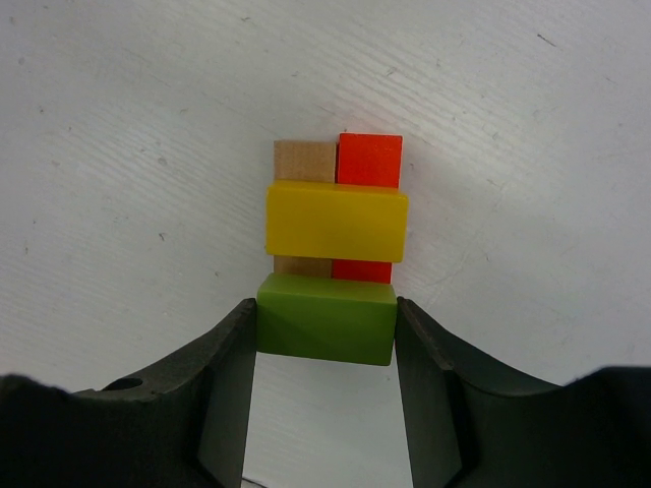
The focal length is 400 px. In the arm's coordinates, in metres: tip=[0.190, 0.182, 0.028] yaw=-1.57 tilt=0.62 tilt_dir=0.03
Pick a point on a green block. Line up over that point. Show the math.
Green block: at (326, 320)
Where the gripper would land: (329, 298)
Error right in the image ≈ -0.001 m
Error up in the image ≈ -0.005 m
Image right, in the arm's axes = (cos(yaw), sin(yaw)) = (cos(-1.57), sin(-1.57)) = (0.001, -1.000)
Image up, in the arm's axes = (-sin(yaw), cos(yaw)) = (1.000, 0.001)
Move = error right * image right + error up * image up = -0.001 * (0.001, -1.000) + (-0.005) * (1.000, 0.001) = (-0.005, 0.001) m
Goal = tip + move = (0.190, 0.182) + (-0.005, 0.001) = (0.185, 0.183) m
Length of the move = sqrt((-0.005)^2 + 0.001^2) = 0.005 m
Lined up before the move (within 0.02 m)? 0.005 < 0.02, so yes
